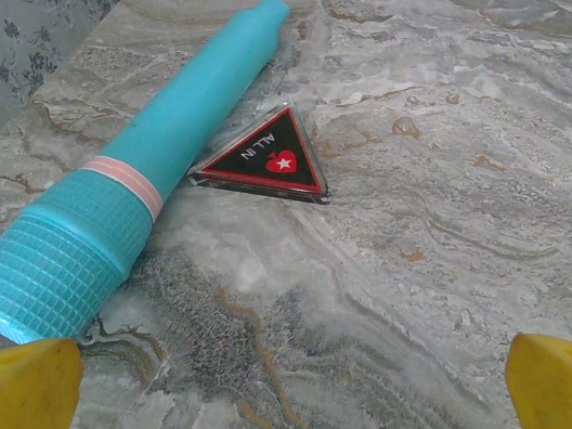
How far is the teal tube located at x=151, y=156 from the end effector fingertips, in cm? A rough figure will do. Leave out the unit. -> 12
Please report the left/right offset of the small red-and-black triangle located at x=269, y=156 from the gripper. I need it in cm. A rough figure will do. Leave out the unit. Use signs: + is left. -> +1
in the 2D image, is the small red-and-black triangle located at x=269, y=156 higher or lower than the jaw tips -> higher
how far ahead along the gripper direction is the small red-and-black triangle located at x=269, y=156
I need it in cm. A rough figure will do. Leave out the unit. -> 12
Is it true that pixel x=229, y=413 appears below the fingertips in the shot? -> yes
